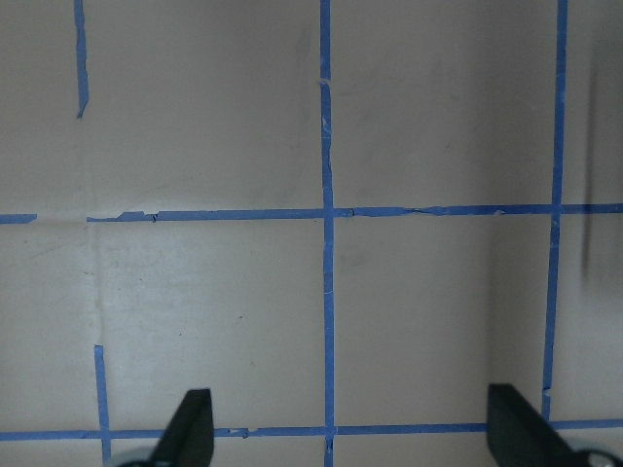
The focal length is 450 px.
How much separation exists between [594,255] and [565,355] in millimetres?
113

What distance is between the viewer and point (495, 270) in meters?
0.477

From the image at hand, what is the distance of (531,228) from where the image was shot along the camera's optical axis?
47.2cm

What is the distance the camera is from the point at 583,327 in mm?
485

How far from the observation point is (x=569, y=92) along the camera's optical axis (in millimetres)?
457

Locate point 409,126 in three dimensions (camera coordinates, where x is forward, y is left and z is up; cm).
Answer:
(45.9, -9.4, 10.6)

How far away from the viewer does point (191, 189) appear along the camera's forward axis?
46.4 cm

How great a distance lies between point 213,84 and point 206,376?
0.307 meters

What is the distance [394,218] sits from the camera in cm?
46.9

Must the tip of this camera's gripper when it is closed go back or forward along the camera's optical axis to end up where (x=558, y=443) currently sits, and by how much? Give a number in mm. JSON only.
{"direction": "back", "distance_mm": 48}

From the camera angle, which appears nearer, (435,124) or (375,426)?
(435,124)

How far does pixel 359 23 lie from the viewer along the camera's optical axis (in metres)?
0.447

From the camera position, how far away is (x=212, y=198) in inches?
18.31

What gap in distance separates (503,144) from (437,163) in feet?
0.232

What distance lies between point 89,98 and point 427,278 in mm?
394

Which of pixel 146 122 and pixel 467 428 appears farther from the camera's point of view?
pixel 467 428

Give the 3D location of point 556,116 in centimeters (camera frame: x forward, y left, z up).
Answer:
(45.9, -24.5, 11.7)

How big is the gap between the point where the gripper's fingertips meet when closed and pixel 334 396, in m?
0.352

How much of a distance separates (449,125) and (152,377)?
411mm

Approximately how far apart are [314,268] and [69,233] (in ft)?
0.846

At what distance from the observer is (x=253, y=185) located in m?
0.464

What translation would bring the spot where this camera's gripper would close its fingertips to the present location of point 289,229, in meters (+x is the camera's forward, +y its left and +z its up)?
(0.310, 0.040, 0.062)

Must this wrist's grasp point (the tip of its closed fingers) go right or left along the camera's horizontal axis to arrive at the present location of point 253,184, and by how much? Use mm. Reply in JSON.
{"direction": "left", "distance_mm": 76}

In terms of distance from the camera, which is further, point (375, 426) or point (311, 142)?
point (375, 426)

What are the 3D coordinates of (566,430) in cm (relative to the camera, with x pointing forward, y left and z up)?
(49.8, -27.7, -22.3)
